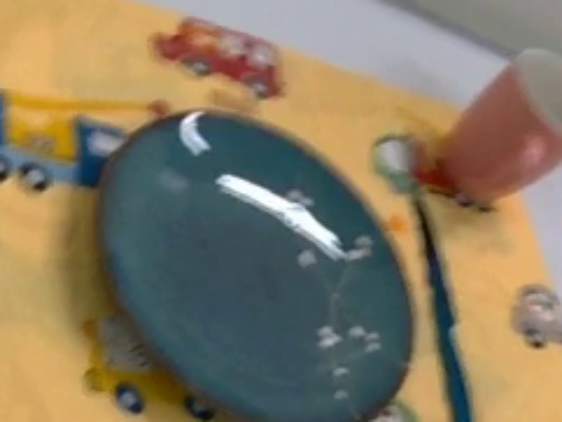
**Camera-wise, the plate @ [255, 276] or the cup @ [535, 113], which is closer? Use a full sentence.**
Depth-wise, of the plate @ [255, 276] and the cup @ [535, 113], the nearer is the plate.

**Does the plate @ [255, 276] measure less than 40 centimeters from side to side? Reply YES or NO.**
YES.

